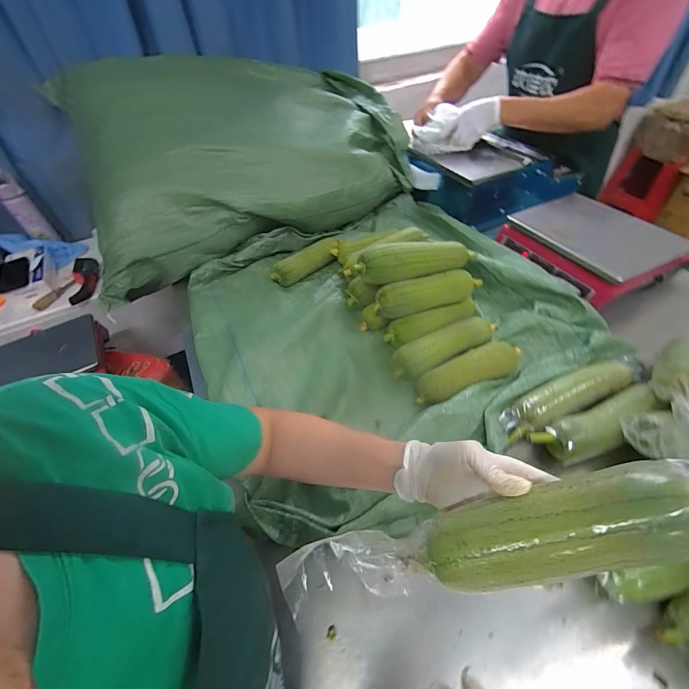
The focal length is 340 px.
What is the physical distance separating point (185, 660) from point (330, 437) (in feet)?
0.723

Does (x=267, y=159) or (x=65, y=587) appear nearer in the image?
(x=65, y=587)

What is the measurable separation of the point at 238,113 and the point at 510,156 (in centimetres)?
73.6

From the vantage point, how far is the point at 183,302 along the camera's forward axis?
1.046m

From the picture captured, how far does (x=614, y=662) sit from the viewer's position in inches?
15.18

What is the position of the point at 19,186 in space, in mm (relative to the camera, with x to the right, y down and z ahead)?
(-960, -469, 1003)

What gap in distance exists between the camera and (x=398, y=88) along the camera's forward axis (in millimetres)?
1401

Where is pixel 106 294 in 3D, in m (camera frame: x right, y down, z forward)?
(-0.582, -0.121, 0.828)

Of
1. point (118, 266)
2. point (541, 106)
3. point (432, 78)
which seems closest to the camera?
point (118, 266)

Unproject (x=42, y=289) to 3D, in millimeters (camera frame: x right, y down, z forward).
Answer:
(-864, -157, 970)

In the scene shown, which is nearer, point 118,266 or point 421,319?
point 421,319

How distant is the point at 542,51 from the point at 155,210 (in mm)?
1088

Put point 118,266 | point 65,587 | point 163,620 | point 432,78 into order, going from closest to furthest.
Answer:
1. point 65,587
2. point 163,620
3. point 118,266
4. point 432,78

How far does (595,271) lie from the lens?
66.2 cm

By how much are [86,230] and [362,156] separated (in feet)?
3.234

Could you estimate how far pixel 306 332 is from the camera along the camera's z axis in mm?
712

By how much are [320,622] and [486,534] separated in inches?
11.30

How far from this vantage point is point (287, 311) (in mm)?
771

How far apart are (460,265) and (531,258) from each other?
0.746ft

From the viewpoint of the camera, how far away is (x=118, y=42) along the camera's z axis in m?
0.865

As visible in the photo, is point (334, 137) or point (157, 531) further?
point (334, 137)

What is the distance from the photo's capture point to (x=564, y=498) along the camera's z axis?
0.244m

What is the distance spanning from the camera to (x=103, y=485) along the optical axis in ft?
0.642
